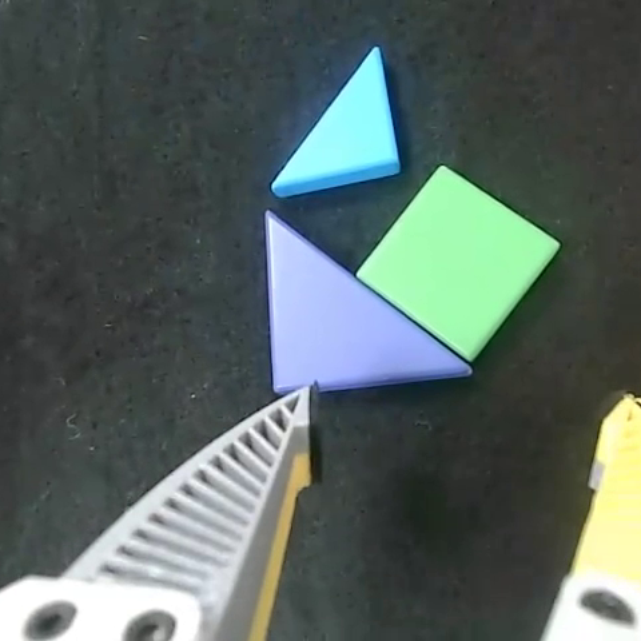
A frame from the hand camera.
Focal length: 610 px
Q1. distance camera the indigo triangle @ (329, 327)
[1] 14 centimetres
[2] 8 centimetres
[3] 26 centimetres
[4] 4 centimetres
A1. 1

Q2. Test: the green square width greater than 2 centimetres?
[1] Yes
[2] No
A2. 1

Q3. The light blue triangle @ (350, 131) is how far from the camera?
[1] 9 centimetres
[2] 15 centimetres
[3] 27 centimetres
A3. 2

